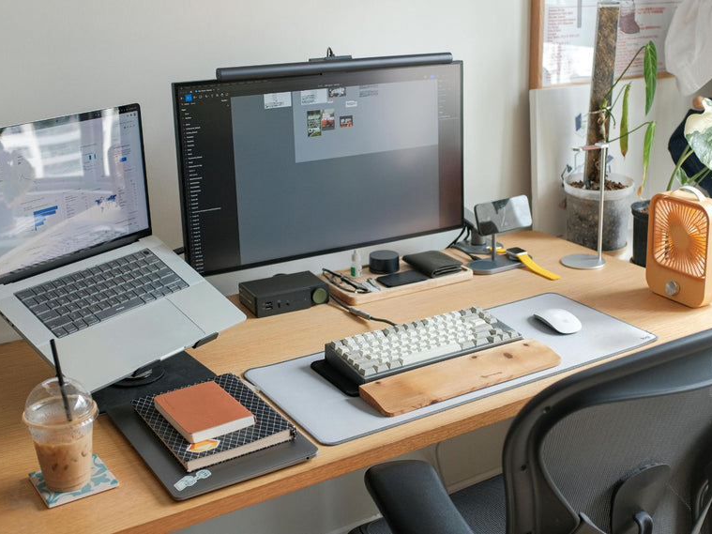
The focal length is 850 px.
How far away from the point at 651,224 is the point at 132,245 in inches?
40.0

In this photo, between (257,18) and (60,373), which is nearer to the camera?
(60,373)

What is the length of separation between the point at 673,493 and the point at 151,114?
117cm

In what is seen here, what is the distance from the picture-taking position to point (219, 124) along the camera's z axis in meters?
1.54

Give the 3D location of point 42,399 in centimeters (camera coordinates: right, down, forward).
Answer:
(-41, 17, 113)

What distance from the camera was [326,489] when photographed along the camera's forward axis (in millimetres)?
2057

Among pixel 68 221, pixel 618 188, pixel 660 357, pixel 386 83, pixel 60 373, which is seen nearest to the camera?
pixel 660 357

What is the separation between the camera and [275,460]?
116cm

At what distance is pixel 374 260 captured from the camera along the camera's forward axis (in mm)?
1826

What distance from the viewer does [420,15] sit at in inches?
75.5

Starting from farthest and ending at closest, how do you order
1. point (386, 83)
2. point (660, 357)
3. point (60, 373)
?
point (386, 83) → point (60, 373) → point (660, 357)

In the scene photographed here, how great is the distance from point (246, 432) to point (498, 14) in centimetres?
127

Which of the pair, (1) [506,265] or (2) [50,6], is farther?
(1) [506,265]

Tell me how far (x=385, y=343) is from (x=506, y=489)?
17.6 inches

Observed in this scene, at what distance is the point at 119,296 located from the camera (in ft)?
4.66

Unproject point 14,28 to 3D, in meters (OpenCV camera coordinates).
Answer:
(-0.60, -0.42, 1.53)

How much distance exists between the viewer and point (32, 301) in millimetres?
1340

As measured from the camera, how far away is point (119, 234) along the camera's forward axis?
150cm

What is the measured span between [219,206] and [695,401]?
915 mm

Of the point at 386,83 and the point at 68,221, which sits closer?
the point at 68,221

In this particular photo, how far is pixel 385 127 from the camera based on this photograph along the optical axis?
1.71 meters

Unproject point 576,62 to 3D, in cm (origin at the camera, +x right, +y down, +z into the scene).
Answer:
(56, -52, 213)

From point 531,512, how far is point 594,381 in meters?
0.26
